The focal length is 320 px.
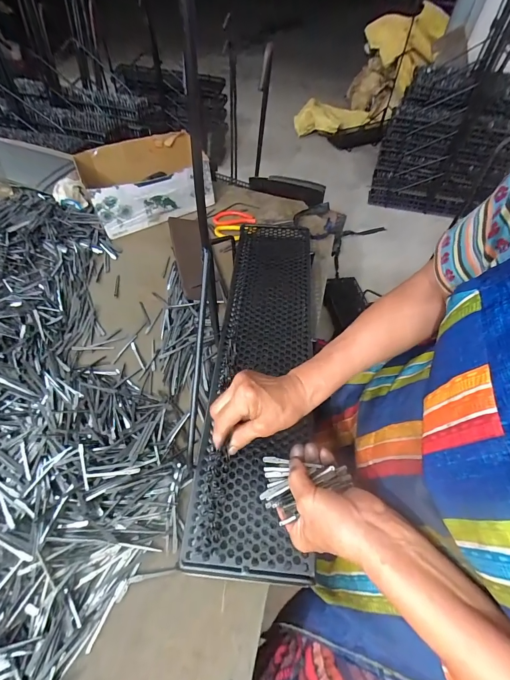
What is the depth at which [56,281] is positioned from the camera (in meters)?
0.662

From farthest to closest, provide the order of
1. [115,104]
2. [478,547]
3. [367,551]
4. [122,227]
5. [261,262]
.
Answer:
[115,104] > [122,227] > [261,262] > [367,551] > [478,547]

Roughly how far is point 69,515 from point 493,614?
0.444 meters

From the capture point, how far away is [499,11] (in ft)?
3.645

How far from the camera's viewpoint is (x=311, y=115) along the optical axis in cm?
183.9

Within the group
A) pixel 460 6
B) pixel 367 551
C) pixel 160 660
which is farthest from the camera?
pixel 460 6

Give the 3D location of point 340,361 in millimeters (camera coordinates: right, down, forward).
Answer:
(98, 24, 366)

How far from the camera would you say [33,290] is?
24.92 inches

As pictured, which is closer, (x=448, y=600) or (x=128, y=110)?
(x=448, y=600)

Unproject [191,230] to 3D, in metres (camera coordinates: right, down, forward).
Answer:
(-0.146, -0.250, 0.732)

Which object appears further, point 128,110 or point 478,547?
point 128,110

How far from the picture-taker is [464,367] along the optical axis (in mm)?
249

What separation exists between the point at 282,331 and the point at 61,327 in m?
0.404

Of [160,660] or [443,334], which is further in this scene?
[160,660]

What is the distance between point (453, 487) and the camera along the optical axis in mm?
248

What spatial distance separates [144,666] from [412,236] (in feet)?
5.616

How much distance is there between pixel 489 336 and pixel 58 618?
0.509 meters

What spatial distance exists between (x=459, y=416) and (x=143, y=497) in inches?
14.79

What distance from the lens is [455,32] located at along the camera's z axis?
122.0 centimetres

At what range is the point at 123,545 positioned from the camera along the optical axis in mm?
392

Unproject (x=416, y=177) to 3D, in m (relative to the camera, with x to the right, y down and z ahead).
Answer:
(0.748, -0.753, 1.483)

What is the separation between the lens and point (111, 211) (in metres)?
0.718

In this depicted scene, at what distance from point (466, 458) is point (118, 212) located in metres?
0.773
